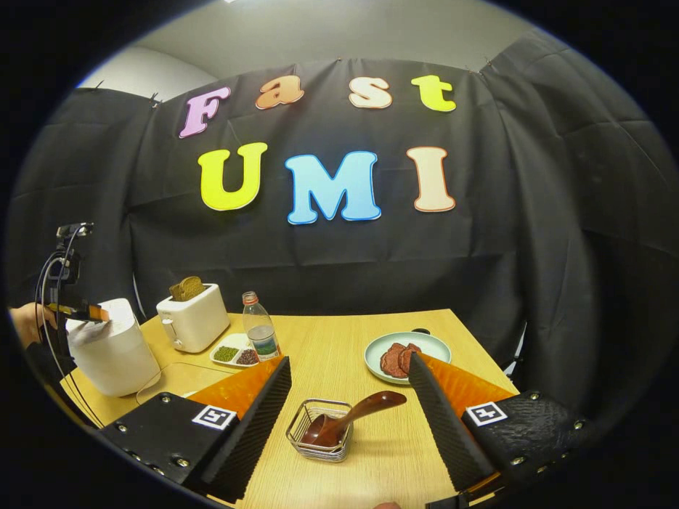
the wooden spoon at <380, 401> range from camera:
16.8 cm.
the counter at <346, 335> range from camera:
59.0 cm.
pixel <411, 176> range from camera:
75.8 cm.
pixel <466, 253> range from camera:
76.0 cm.
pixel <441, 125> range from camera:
72.2 cm.
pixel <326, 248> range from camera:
80.7 cm.
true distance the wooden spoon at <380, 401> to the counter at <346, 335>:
43.4 cm.
